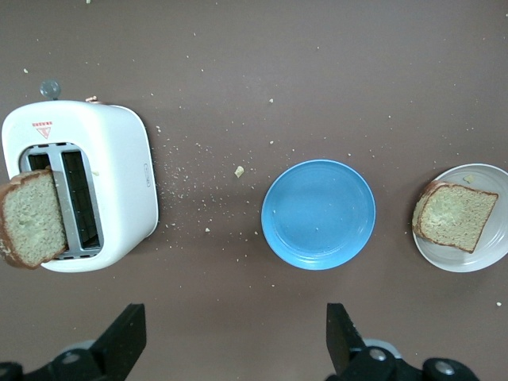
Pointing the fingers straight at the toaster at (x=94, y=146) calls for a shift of 18.7 centimeters to the left and 10.1 centimeters up.
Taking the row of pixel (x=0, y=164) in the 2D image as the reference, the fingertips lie below it.
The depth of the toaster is 37.0 centimeters.
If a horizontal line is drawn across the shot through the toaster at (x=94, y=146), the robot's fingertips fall below it.
